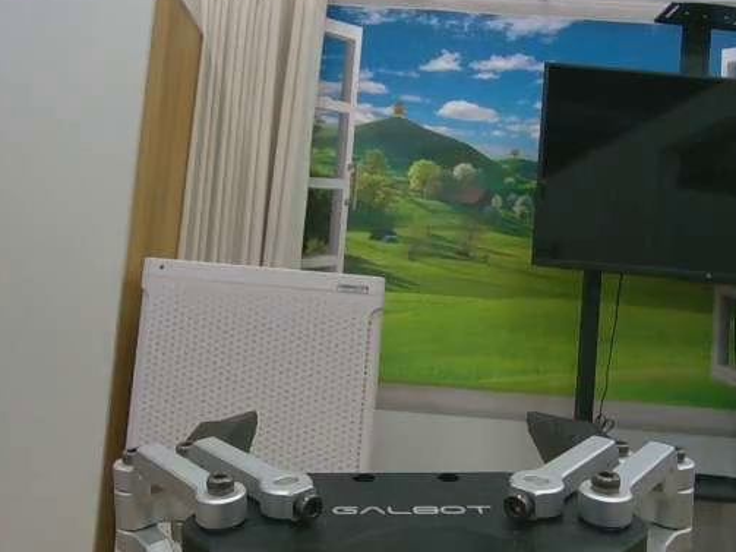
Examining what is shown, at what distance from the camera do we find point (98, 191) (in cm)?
138.8

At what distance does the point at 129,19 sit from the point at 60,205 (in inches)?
19.18

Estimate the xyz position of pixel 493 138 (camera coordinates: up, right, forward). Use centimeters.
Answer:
(44.5, 40.7, 188.0)

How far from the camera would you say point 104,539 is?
131.4 centimetres

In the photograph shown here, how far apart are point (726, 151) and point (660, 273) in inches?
15.11

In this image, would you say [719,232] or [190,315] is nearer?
[190,315]

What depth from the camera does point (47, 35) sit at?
1.423 m

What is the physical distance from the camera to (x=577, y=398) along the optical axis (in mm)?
1677

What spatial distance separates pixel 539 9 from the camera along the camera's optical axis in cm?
191.5

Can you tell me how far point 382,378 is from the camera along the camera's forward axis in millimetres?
1824

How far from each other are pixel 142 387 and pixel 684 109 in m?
1.591

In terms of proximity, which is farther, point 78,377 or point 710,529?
point 710,529

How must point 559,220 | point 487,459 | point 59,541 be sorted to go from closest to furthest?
point 59,541, point 559,220, point 487,459

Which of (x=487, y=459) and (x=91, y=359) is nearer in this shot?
(x=91, y=359)

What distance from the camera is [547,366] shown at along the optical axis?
5.945 ft

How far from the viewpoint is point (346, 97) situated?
1.908 m

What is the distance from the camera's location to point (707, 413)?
1786 mm

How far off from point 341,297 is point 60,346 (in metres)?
0.683

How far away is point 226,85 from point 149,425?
3.396 ft

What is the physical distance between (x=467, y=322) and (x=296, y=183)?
686 millimetres

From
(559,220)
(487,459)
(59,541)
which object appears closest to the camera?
(59,541)

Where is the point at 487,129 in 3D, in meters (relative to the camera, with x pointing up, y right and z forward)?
(0.474, 0.389, 1.883)

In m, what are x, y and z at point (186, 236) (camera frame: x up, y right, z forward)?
(0.118, -0.541, 1.722)
